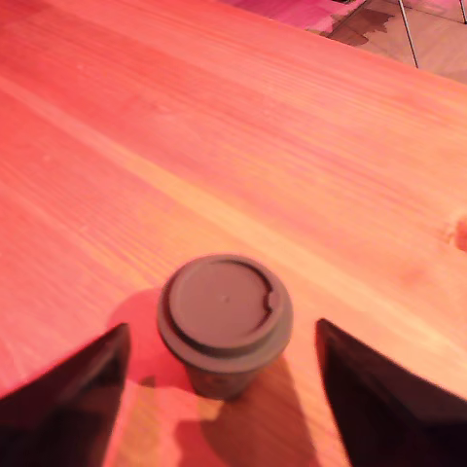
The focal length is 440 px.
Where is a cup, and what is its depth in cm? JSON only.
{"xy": [225, 311], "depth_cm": 11.1}
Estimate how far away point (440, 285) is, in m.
0.167
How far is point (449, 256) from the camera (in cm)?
17.6
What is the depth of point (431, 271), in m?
0.171
